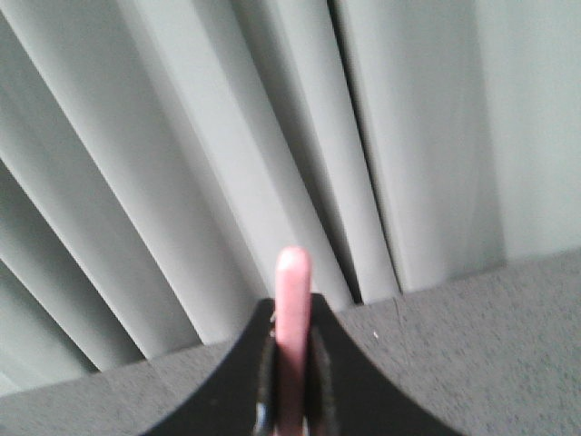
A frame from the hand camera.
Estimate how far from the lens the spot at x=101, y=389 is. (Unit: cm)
Along the camera's viewing axis, the spot at x=101, y=389 is 53.1 cm out.
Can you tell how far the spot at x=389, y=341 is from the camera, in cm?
By my estimate, the spot at x=389, y=341 is 42.8 cm from the camera.
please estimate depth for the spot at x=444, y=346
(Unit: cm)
The spot at x=444, y=346 has a depth from the camera of 40.1 cm.
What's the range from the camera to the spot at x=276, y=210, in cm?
Seen from the camera, the spot at x=276, y=210 lies at a depth of 43.5 cm.
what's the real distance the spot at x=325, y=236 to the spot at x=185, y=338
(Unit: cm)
A string stretched from the spot at x=325, y=236 to the spot at x=185, y=338 would measure 23.8 cm.
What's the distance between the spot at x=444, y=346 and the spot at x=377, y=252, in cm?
The estimated distance from the spot at x=377, y=252 to the spot at x=444, y=346 is 10.9 cm.
